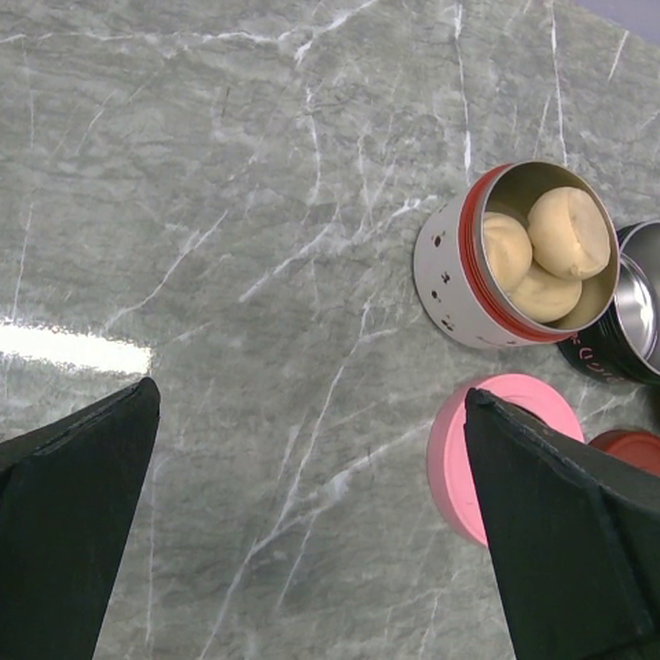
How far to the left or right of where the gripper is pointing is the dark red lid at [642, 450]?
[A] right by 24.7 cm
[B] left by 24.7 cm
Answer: [A]
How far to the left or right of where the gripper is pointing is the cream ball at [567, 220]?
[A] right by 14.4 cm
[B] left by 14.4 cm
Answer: [A]
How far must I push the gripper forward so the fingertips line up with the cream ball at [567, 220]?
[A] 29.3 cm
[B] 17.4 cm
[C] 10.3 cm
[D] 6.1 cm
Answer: [B]
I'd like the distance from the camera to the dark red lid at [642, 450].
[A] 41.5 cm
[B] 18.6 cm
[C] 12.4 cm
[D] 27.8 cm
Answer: [A]
